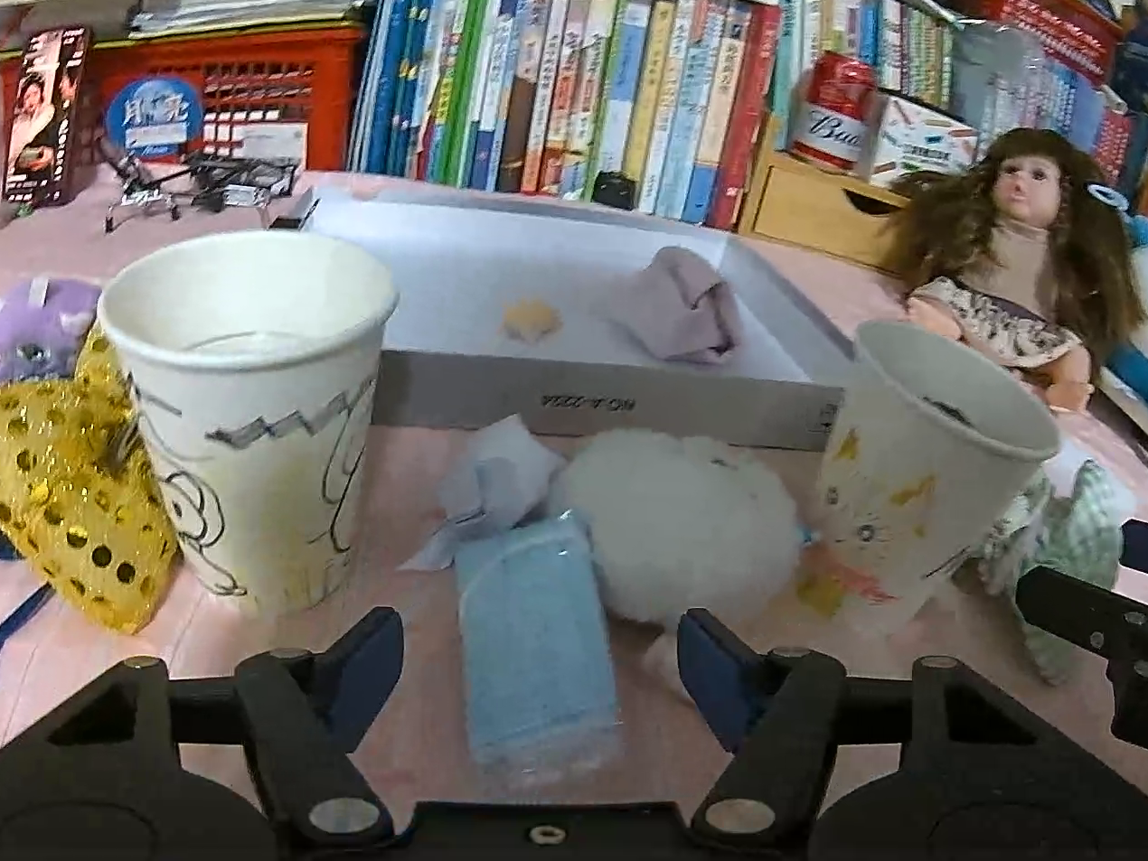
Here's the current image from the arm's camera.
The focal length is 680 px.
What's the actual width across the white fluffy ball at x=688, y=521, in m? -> I'd put it at 0.066 m.
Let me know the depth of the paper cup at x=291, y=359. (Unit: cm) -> The depth is 12.7 cm.
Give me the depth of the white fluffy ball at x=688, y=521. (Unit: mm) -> Approximately 186 mm.
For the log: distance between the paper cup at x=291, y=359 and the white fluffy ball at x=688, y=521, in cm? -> My estimate is 11.4 cm.
